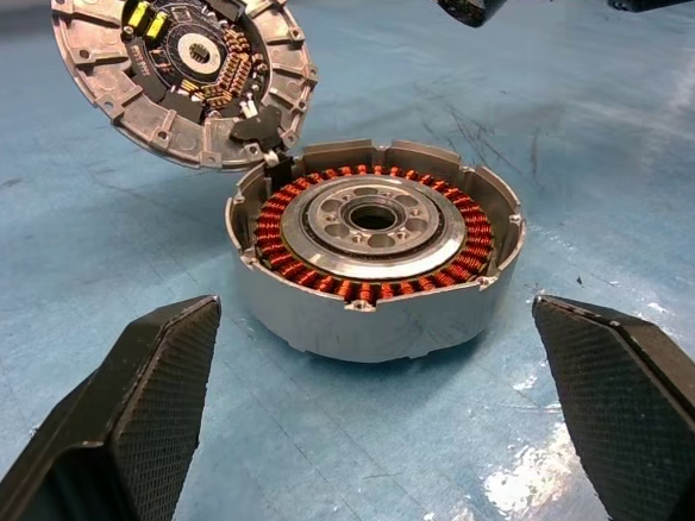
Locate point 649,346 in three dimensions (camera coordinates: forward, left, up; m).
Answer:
(0.073, -0.047, -0.013)

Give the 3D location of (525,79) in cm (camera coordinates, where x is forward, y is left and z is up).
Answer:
(37.2, -13.9, 14.2)

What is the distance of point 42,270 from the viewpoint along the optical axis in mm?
176

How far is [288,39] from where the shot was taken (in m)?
0.19

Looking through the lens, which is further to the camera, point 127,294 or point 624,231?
point 624,231

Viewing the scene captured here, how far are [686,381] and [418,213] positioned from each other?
103mm

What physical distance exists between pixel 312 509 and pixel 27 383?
0.308ft

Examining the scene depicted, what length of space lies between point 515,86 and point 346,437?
0.32m

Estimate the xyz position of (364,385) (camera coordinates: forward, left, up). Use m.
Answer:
(0.138, -0.005, -0.038)

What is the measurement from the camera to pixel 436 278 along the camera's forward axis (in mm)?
139

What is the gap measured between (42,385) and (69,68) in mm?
98

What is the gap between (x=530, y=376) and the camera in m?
0.14

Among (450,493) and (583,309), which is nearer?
(583,309)

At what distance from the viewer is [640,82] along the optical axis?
0.37m

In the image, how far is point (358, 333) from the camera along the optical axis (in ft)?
0.41

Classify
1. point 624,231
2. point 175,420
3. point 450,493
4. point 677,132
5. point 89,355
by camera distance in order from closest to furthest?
point 175,420 → point 450,493 → point 89,355 → point 624,231 → point 677,132

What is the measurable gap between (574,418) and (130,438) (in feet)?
0.26

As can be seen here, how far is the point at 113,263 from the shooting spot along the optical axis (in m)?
0.18

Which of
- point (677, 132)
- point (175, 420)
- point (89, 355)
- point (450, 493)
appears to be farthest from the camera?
point (677, 132)

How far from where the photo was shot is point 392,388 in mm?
138

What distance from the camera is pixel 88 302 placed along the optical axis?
163 millimetres

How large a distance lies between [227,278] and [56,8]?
0.10m
